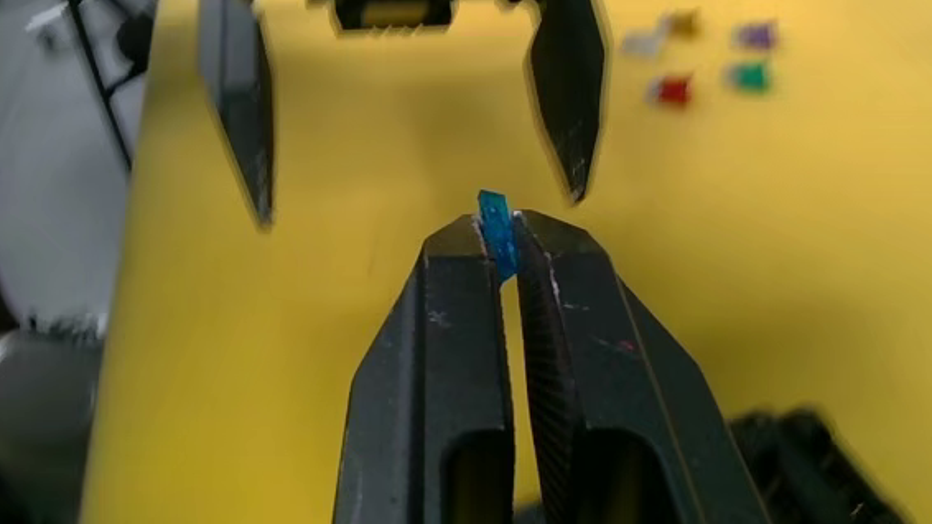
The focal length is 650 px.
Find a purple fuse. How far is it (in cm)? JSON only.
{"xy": [754, 33], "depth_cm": 31.9}
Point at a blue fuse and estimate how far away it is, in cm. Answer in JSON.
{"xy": [494, 215], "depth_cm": 10.0}
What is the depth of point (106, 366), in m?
0.210
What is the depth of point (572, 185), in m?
0.170
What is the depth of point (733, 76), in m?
0.297
